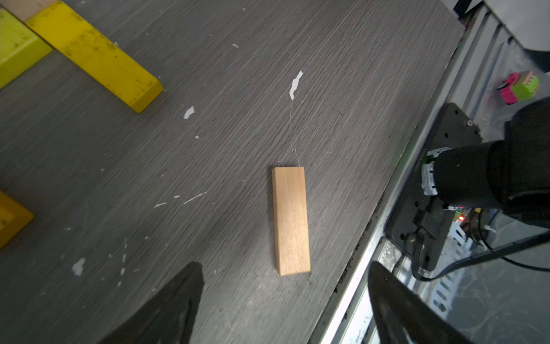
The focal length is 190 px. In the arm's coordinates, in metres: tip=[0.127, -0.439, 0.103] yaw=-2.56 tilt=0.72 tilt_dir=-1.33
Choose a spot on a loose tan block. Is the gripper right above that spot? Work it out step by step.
Loose tan block: at (292, 220)
Spot straight below the gripper: (253, 243)
Error right in the image ≈ 0.033 m
Error up in the image ≈ 0.019 m
Image right, in the arm's axes = (cos(yaw), sin(yaw)) = (cos(-2.56), sin(-2.56)) = (-0.836, -0.549)
Image up, in the arm's axes = (-sin(yaw), cos(yaw)) = (0.549, -0.836)
Move = error right × image right + error up × image up = 0.033 × (-0.836, -0.549) + 0.019 × (0.549, -0.836) = (-0.017, -0.034) m
Goal = tip + move = (0.127, -0.439) + (-0.017, -0.034) = (0.110, -0.473) m
Distance to move = √((-0.017)² + (-0.034)²) = 0.038 m
Lined up (within 0.02 m)? 0.038 ≥ 0.02, so no
